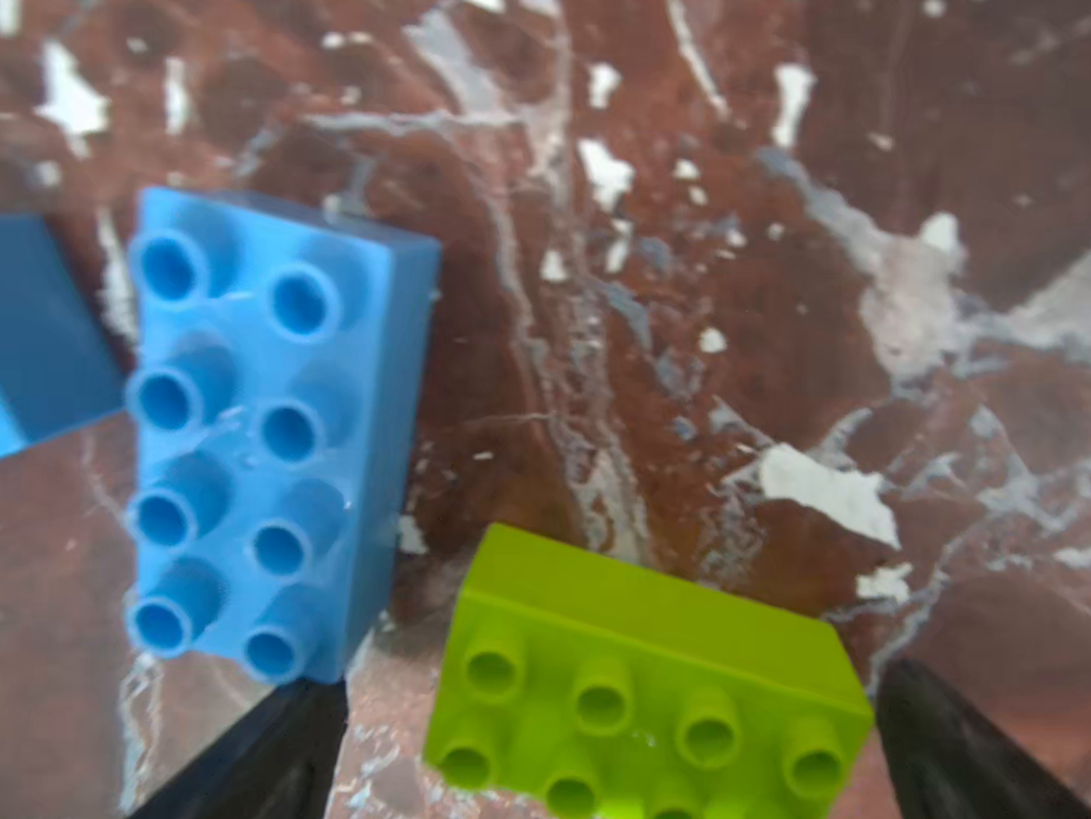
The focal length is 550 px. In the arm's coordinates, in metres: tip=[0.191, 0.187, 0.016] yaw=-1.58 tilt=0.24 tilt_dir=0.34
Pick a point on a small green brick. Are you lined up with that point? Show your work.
Small green brick: pixel (638, 697)
Where the gripper would land: (598, 684)
Error right in the picture ≈ 0.007 m
Error up in the picture ≈ 0.008 m, ignoring height (the point only appears below the landing spot because of the viewpoint)
Picture right, in the arm's axes = (cos(yaw), sin(yaw)) = (cos(-1.58), sin(-1.58)) = (-0.009, -1.000)
Picture up, in the arm's axes = (-sin(yaw), cos(yaw)) = (1.000, -0.009)
Move = error right × picture right + error up × picture up = 0.007 × (-0.009, -1.000) + 0.008 × (1.000, -0.009) = (0.008, -0.007) m
New position = tip + move = (0.191, 0.187) + (0.008, -0.007) = (0.199, 0.180) m
Length of the move = √(0.008² + (-0.007)²) = 0.011 m
Lined up (within 0.02 m)? 0.011 < 0.02, so yes
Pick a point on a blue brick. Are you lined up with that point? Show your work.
Blue brick: pixel (283, 304)
Where the gripper would land: (598, 684)
Error right in the picture ≈ -0.038 m
Error up in the picture ≈ 0.063 m
Picture right, in the arm's axes = (cos(yaw), sin(yaw)) = (cos(-1.58), sin(-1.58)) = (-0.009, -1.000)
Picture up, in the arm's axes = (-sin(yaw), cos(yaw)) = (1.000, -0.009)
Move = error right × picture right + error up × picture up = -0.038 × (-0.009, -1.000) + 0.063 × (1.000, -0.009) = (0.063, 0.037) m
New position = tip + move = (0.191, 0.187) + (0.063, 0.037) = (0.254, 0.224) m
Length of the move = √(0.063² + 0.037²) = 0.073 m
Lined up (within 0.02 m)? 0.073 ≥ 0.02, so no
